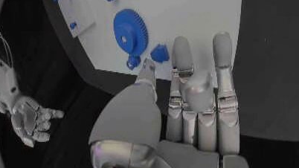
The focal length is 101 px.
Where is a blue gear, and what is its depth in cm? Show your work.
Location: (130, 35)
Opposite edges: (122, 10), (140, 56)
Span in the image = sqrt((140 - 122)^2 + (56 - 10)^2) = 49 px
Actual span ≈ 6.4 cm
Depth = focal length * actual span / span in the image = 101 * 6.4 / 49 = 13.2 cm
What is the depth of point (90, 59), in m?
0.284
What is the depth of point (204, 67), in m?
0.134
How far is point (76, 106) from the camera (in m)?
0.939
